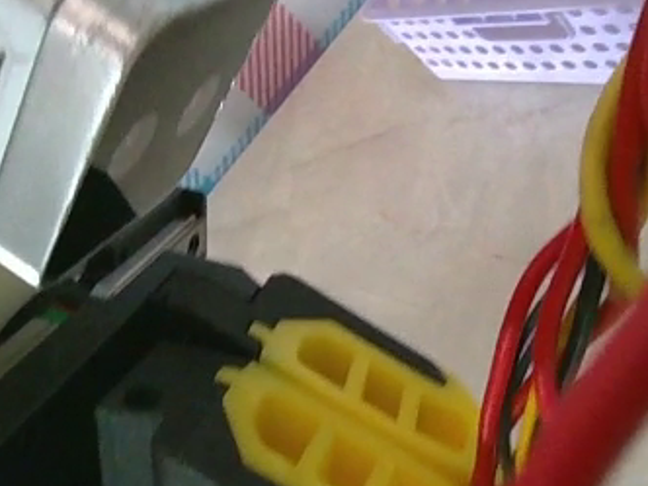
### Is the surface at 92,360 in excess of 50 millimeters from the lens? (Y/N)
Y

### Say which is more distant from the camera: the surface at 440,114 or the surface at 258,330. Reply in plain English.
It would be the surface at 440,114.

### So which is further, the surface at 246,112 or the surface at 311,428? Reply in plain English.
It's the surface at 246,112.

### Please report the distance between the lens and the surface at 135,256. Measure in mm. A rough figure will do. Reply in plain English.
I'd say 153 millimeters.

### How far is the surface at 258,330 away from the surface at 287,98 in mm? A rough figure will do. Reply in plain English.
About 601 millimeters apart.

